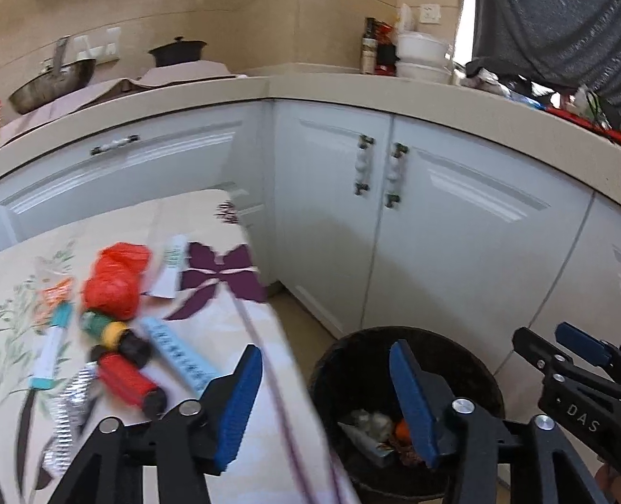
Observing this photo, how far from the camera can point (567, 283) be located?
28.5 cm

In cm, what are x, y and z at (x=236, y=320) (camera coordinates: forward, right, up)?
(20.7, -5.5, -5.0)

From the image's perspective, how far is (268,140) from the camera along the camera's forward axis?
2.553ft

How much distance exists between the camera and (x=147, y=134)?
0.56m

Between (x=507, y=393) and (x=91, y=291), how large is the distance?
2.049ft

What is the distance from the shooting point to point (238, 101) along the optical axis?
663 mm

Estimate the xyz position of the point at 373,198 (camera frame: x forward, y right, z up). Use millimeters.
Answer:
(556, 123, 106)

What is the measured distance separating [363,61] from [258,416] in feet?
3.21

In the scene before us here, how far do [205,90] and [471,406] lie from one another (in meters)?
0.74

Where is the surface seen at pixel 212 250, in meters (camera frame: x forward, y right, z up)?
(0.287, -0.100, 0.003)

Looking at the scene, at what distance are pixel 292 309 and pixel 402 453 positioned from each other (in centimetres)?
70.6

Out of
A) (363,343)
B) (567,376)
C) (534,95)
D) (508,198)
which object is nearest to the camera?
(567,376)

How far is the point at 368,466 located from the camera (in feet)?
1.12

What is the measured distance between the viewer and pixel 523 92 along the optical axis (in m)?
0.61

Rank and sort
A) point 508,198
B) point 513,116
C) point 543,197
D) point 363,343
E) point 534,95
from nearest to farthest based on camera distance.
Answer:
1. point 513,116
2. point 543,197
3. point 508,198
4. point 363,343
5. point 534,95

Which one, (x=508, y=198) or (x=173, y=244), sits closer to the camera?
(x=173, y=244)

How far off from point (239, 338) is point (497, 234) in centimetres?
38.2

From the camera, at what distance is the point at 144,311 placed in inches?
8.26

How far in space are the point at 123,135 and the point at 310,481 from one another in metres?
0.71

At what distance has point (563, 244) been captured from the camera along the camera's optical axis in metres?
0.28

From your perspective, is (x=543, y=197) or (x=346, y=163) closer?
(x=543, y=197)

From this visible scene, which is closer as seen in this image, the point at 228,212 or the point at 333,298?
the point at 228,212

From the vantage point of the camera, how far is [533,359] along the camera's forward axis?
5.22 inches
